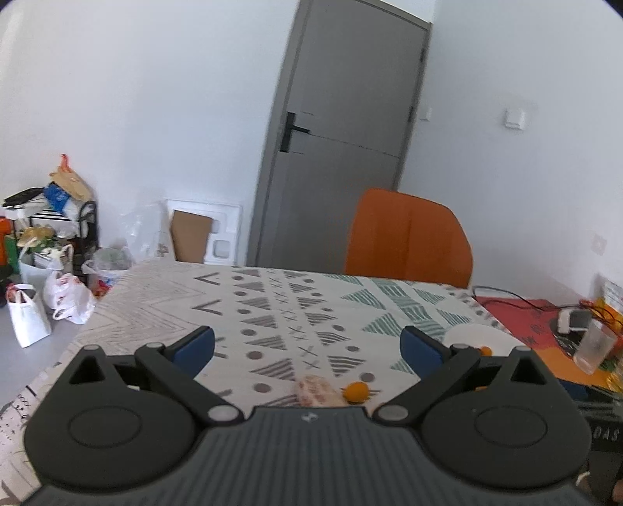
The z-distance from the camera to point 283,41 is 1.28m.
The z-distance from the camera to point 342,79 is 1.45m.
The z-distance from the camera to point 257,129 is 1.48m.
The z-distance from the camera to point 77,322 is 1.05m.
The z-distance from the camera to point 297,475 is 0.04m.
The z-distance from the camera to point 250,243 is 1.73m.
